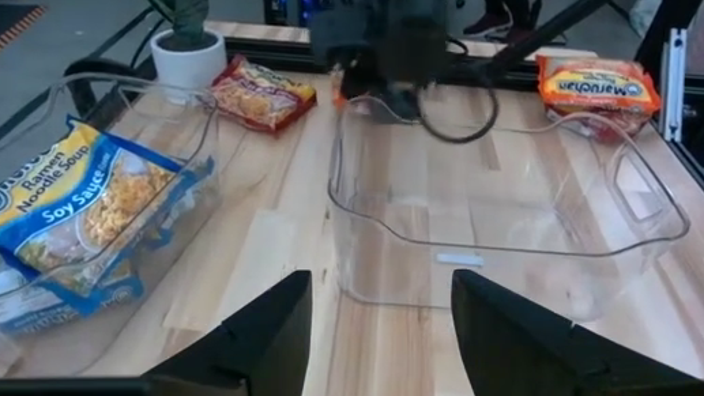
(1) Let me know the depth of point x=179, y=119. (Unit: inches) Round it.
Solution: 23 inches
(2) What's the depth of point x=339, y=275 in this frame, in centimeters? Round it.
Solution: 39 centimeters
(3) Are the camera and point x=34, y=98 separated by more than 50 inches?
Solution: yes
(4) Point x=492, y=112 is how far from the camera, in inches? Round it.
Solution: 26 inches
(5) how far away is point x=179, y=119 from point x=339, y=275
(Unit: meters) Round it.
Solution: 0.35 meters
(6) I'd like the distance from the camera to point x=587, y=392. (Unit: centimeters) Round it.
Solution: 6 centimeters
